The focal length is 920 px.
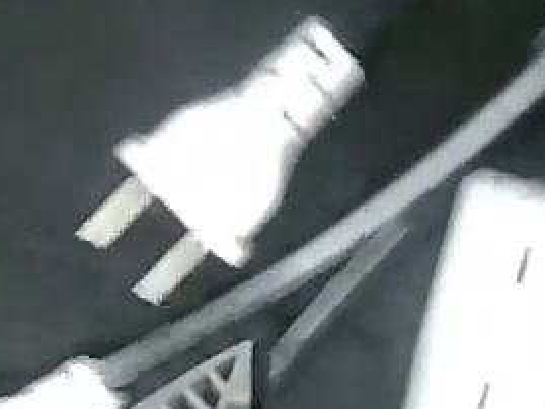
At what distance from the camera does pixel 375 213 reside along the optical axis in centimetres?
15.1

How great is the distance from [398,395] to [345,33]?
0.207ft

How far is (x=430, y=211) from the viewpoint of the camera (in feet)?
0.50

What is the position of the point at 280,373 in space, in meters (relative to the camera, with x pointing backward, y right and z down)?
(-0.159, 0.001, 0.029)

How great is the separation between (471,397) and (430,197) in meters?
0.03

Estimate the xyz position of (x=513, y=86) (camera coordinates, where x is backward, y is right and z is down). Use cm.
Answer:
(-14.3, 3.8, -1.9)

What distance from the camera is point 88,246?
160 millimetres

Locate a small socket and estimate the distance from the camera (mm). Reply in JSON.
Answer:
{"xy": [533, 343], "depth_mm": 140}

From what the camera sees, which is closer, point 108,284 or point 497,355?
point 497,355

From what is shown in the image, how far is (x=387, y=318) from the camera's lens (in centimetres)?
15.7

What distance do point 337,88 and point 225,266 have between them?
0.122 feet

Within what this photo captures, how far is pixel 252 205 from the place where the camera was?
145mm

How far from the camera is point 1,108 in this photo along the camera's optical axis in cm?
15.7

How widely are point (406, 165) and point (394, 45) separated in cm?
1.9

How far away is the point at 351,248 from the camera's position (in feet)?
0.50

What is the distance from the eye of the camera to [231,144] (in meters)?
0.14
